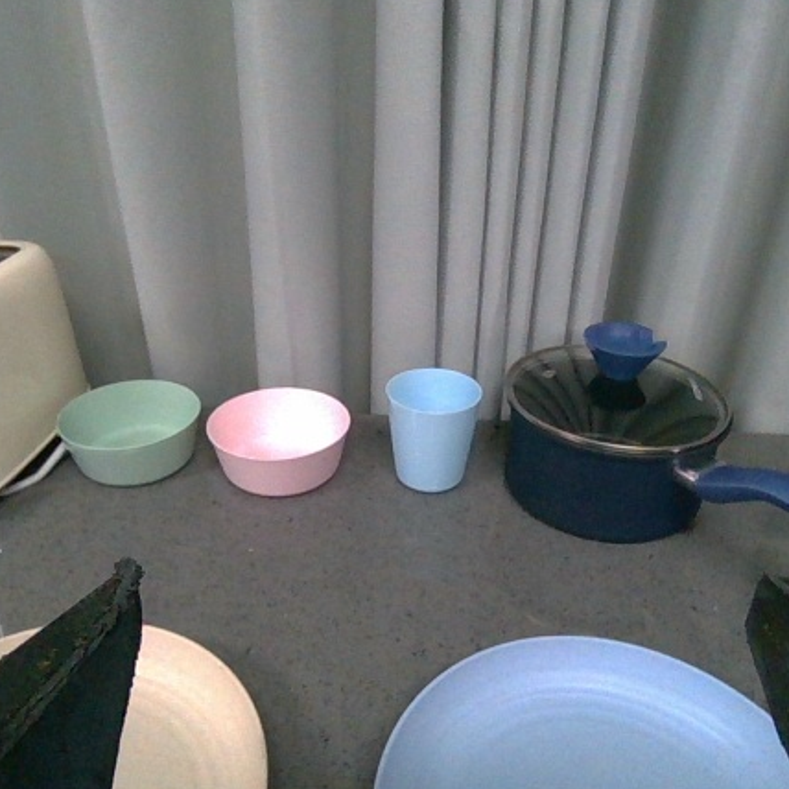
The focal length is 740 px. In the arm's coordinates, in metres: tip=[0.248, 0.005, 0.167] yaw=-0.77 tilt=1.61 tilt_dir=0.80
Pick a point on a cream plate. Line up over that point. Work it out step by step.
Cream plate: pixel (190, 767)
Where the gripper would land: below the picture
Error right in the picture: about -0.111 m
Error up in the picture: about 0.169 m
Picture right, in the arm's axes = (cos(yaw), sin(yaw)) = (cos(-0.77), sin(-0.77)) = (0.718, -0.696)
Picture up, in the arm's axes = (-sin(yaw), cos(yaw)) = (0.696, 0.718)
Move = error right * picture right + error up * picture up = -0.111 * (0.718, -0.696) + 0.169 * (0.696, 0.718) = (0.038, 0.199) m
Goal = tip + move = (0.248, 0.005) + (0.038, 0.199) = (0.286, 0.204) m
Distance to move = sqrt(0.038^2 + 0.199^2) = 0.203 m
Lined up before the move (within 0.02 m)? 0.203 >= 0.02, so no
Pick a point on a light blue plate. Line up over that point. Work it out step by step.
Light blue plate: pixel (552, 749)
Where the gripper would land: below the picture
Error right in the picture: about 0.076 m
Error up in the picture: about 0.188 m
Picture right, in the arm's axes = (cos(yaw), sin(yaw)) = (cos(-0.77), sin(-0.77)) = (0.718, -0.696)
Picture up, in the arm's axes = (-sin(yaw), cos(yaw)) = (0.696, 0.718)
Move = error right * picture right + error up * picture up = 0.076 * (0.718, -0.696) + 0.188 * (0.696, 0.718) = (0.185, 0.082) m
Goal = tip + move = (0.248, 0.005) + (0.185, 0.082) = (0.433, 0.087) m
Distance to move = sqrt(0.185^2 + 0.082^2) = 0.202 m
Lined up before the move (within 0.02 m)? 0.202 >= 0.02, so no
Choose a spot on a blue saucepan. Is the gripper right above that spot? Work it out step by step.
Blue saucepan: pixel (612, 463)
Where the gripper would land: below the picture
Error right in the picture: about 0.149 m
Error up in the picture: about 0.367 m
Picture right, in the arm's axes = (cos(yaw), sin(yaw)) = (cos(-0.77), sin(-0.77)) = (0.718, -0.696)
Picture up, in the arm's axes = (-sin(yaw), cos(yaw)) = (0.696, 0.718)
Move = error right * picture right + error up * picture up = 0.149 * (0.718, -0.696) + 0.367 * (0.696, 0.718) = (0.362, 0.160) m
Goal = tip + move = (0.248, 0.005) + (0.362, 0.160) = (0.610, 0.165) m
Distance to move = sqrt(0.362^2 + 0.160^2) = 0.396 m
Lined up (within 0.02 m)? 0.396 >= 0.02, so no
